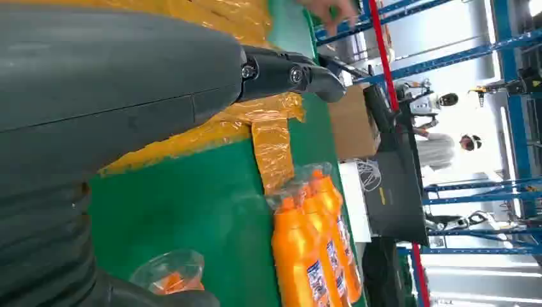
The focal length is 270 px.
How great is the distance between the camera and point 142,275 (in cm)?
23.2

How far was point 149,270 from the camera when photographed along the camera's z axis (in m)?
0.237

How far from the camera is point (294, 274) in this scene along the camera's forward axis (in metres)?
0.387

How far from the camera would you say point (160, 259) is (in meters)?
0.249

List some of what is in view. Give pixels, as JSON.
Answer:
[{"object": "cap", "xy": [174, 281]}]

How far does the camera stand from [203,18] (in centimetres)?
38.9

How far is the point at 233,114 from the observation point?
395mm

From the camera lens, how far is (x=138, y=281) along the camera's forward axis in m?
0.227

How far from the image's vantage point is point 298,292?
382 mm
